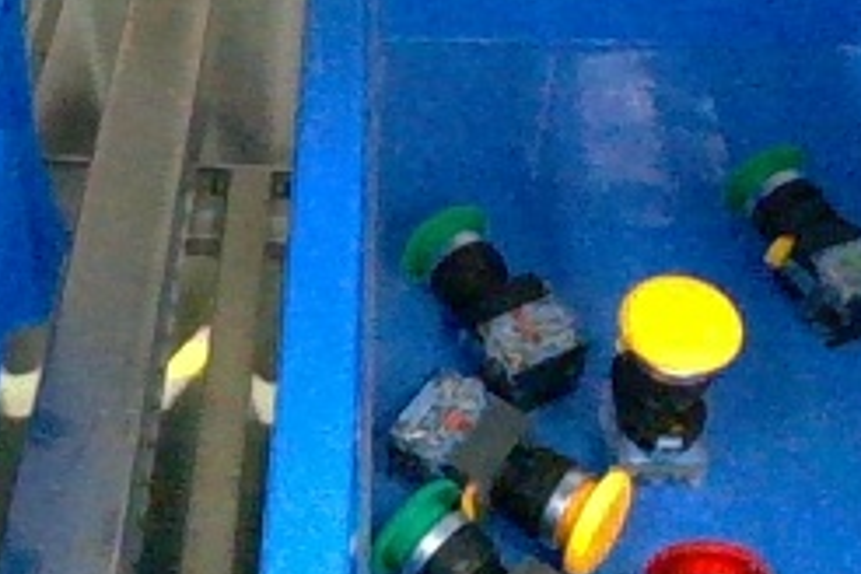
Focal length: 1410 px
Distance of the yellow cap at x=677, y=323 from the lens, in cm?
Answer: The yellow cap at x=677, y=323 is at a depth of 47.5cm.
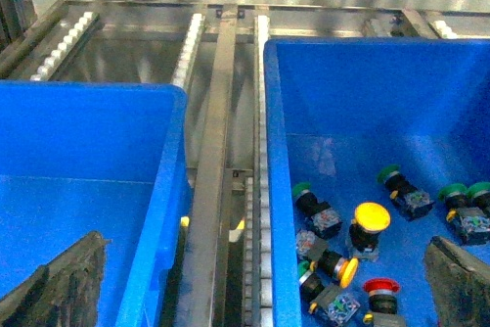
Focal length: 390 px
Distance of the yellow cap at x=372, y=214 from the lens, in cm?
Answer: The yellow cap at x=372, y=214 is at a depth of 47.7cm.
